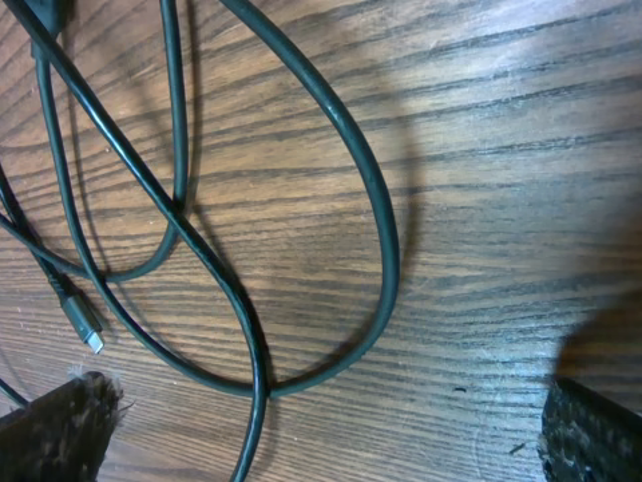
pixel 175,414 depth value:
19.5 centimetres.
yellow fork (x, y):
Not in view.
the small plug seen at 87,326 depth estimate:
19.9 centimetres.
pixel 463,269 depth (from camera):
10.2 centimetres.
